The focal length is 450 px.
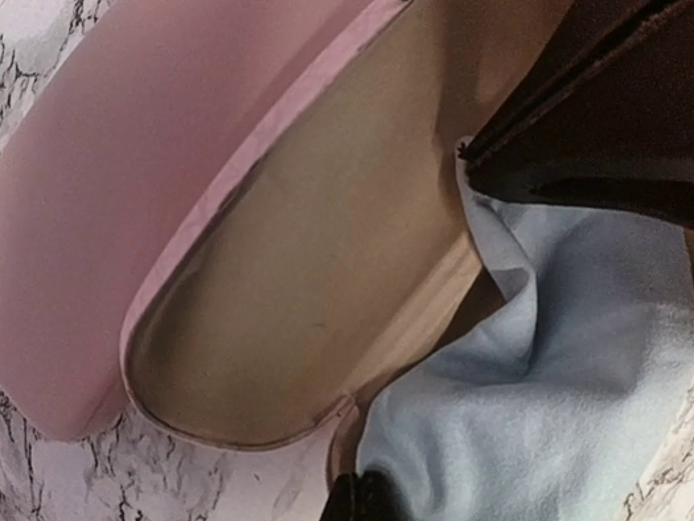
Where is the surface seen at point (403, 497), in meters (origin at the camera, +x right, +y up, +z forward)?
(0.012, -0.051, 0.086)

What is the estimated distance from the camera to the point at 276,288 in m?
0.088

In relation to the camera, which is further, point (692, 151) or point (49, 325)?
point (49, 325)

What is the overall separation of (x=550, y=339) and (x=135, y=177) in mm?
101

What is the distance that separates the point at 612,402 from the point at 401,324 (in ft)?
0.177

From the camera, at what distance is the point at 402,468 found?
0.088 metres

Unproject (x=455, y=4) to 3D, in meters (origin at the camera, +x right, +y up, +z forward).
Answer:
(0.021, 0.050, 0.076)

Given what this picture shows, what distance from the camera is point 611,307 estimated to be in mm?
90

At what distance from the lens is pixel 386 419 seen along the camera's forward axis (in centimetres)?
9.5

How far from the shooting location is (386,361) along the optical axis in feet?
0.363

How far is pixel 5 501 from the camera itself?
0.125m

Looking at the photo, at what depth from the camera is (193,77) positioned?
0.088 metres

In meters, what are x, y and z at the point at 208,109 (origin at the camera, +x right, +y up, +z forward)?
(-0.030, 0.032, 0.088)

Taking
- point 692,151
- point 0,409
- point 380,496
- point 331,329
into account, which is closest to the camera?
point 692,151

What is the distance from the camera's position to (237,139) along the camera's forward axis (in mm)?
88

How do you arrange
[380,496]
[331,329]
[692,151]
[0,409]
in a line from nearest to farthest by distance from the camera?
1. [692,151]
2. [380,496]
3. [331,329]
4. [0,409]

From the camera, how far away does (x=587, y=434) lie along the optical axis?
7.8 centimetres

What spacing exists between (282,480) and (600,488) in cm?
8.9

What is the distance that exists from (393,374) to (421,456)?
0.025 meters

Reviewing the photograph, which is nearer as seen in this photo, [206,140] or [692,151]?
[692,151]

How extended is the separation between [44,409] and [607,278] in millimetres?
141

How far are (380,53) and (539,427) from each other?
7.9 cm
